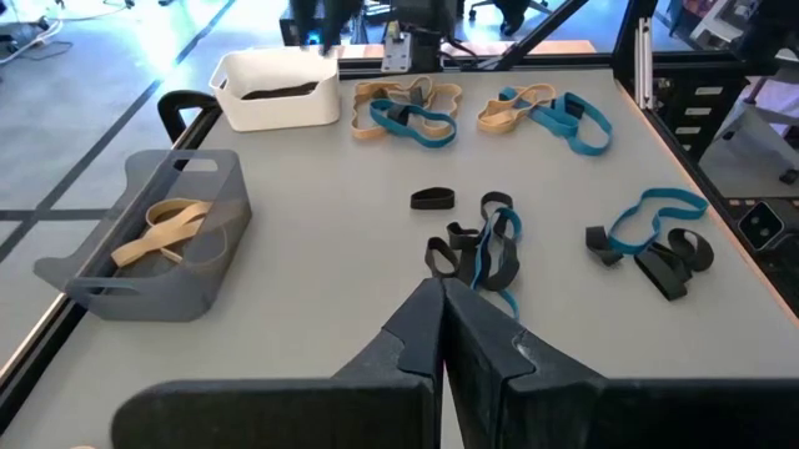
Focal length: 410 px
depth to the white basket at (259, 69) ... 722 millimetres
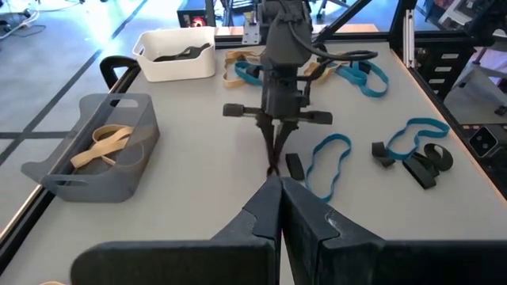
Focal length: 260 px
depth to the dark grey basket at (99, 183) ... 364 millimetres
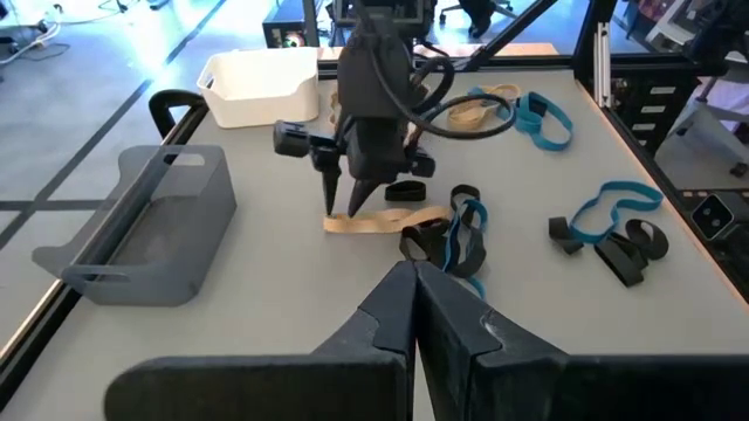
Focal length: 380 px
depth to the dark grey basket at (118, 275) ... 359 millimetres
